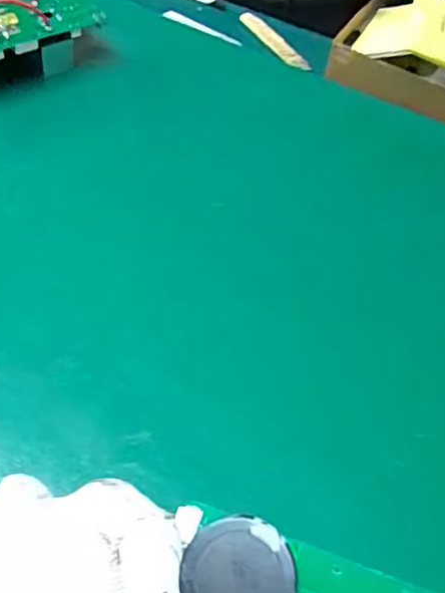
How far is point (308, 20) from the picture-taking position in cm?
73.4

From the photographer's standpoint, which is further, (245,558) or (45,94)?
(45,94)

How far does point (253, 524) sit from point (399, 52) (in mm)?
556

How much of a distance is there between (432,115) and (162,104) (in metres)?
0.277

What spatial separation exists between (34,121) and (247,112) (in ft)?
0.709

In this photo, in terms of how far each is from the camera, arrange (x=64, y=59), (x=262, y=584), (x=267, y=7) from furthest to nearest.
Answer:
(x=267, y=7) > (x=64, y=59) > (x=262, y=584)

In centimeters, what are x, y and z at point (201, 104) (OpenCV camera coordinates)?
(-2.1, -20.1, 63.0)

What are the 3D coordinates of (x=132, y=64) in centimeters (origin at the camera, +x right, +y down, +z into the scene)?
(-9.3, -24.1, 62.7)

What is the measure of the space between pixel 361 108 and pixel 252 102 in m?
0.113

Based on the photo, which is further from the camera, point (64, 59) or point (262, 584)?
point (64, 59)

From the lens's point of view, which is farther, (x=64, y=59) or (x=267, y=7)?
(x=267, y=7)

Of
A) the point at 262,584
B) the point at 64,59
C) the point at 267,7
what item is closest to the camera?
the point at 262,584

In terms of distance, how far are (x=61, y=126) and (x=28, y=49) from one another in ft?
0.256

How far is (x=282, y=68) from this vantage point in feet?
2.101

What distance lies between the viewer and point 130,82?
626mm

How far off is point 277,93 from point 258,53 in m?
0.059

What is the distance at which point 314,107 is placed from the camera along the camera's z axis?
2.026 feet

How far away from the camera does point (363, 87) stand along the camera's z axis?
61.5 cm

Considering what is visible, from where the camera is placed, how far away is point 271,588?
17.1 cm

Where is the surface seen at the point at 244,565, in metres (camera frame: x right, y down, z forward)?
(0.006, 0.078, 0.174)

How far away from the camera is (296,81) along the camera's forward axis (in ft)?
2.066

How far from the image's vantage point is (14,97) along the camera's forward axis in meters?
0.602

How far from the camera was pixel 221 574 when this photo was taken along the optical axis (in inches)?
6.80
